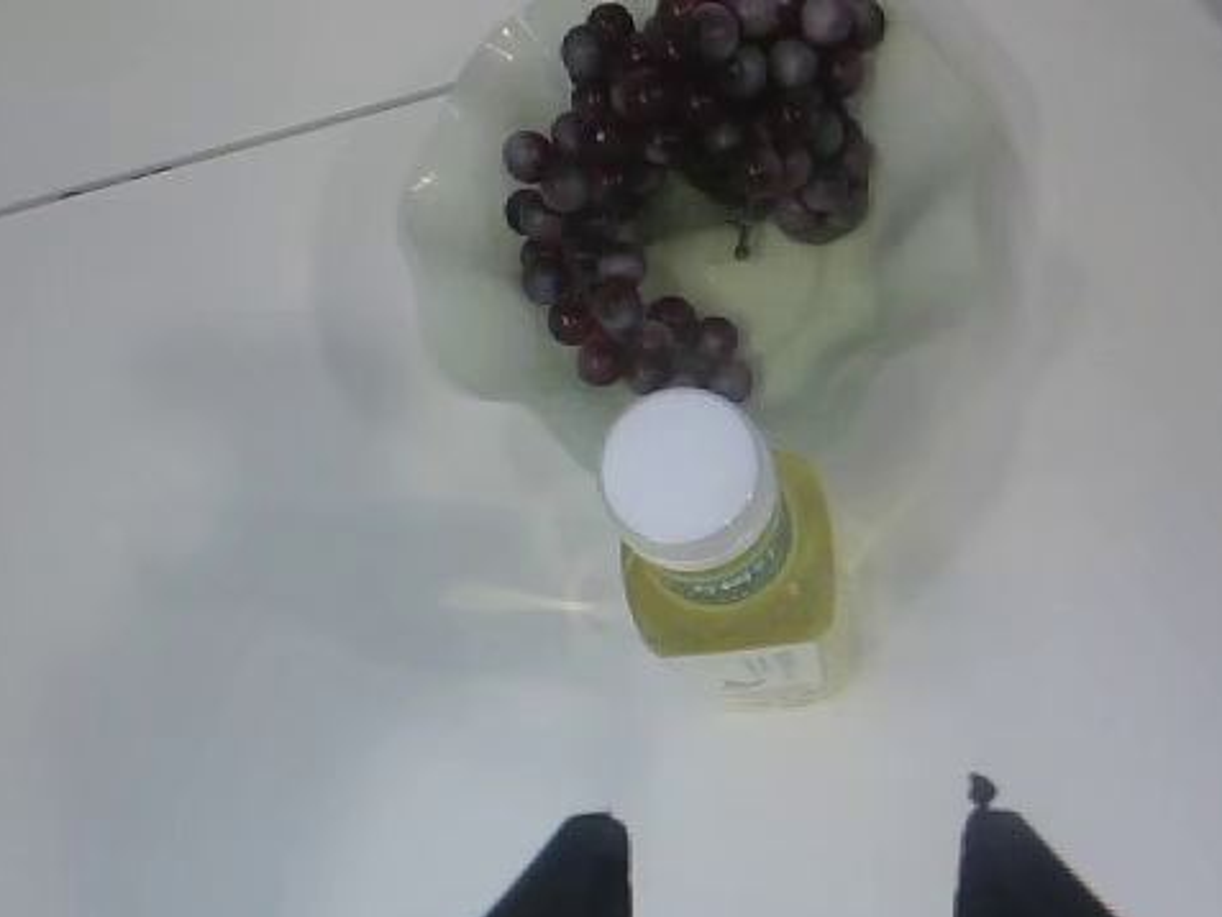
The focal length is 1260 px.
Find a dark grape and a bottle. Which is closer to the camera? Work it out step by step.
Dark grape: at (587, 57), depth ≈ 47.1 cm
Bottle: at (723, 518), depth ≈ 28.4 cm
Comparison: 28.4 < 47.1
Closer to the camera: bottle
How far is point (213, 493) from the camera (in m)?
0.527
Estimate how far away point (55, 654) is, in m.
0.518
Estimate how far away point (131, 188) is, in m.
0.566
